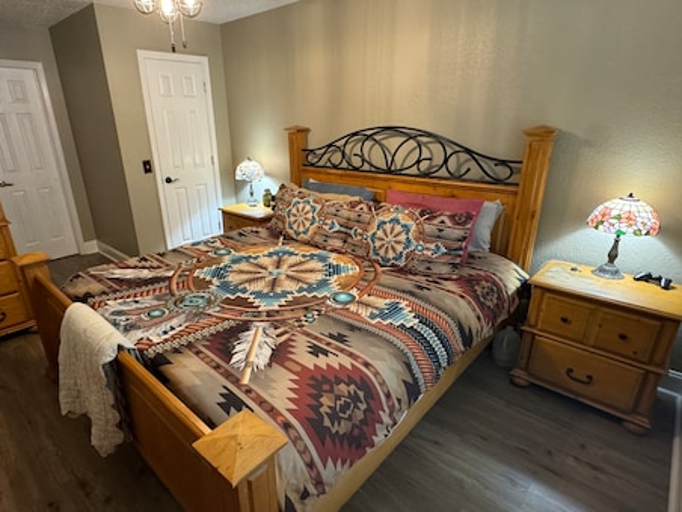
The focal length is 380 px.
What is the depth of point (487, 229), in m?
2.404
